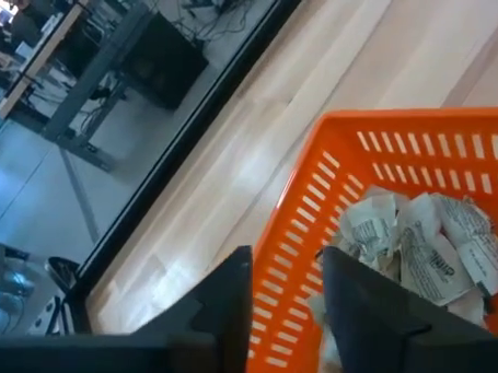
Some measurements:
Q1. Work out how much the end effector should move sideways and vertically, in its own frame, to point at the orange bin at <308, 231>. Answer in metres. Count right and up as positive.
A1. (+0.018, -0.027)

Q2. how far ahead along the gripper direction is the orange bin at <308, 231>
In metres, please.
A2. 0.080

